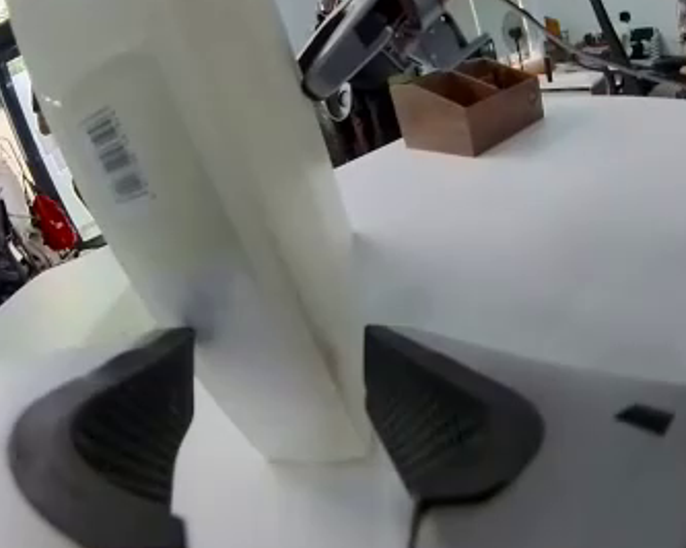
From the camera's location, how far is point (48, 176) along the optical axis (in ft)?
7.25

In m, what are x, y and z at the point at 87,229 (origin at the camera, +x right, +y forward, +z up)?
(-2.761, 2.695, 0.317)

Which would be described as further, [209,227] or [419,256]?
[419,256]

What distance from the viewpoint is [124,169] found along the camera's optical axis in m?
0.06

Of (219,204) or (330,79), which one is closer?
(219,204)

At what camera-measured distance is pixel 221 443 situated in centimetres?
17.9

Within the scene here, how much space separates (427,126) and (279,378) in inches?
18.43

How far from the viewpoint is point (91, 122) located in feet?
0.16

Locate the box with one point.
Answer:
(178,130)

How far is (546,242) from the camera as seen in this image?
0.800 ft

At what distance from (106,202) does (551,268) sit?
266 mm

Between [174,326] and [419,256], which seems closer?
[174,326]

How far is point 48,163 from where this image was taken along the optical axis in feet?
7.09

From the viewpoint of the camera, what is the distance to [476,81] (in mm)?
415

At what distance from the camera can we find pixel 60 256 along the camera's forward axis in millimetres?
2372

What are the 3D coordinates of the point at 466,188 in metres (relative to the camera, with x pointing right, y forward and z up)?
(0.146, 0.350, 0.092)

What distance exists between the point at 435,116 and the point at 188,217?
1.487 feet

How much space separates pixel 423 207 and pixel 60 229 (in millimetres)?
3259
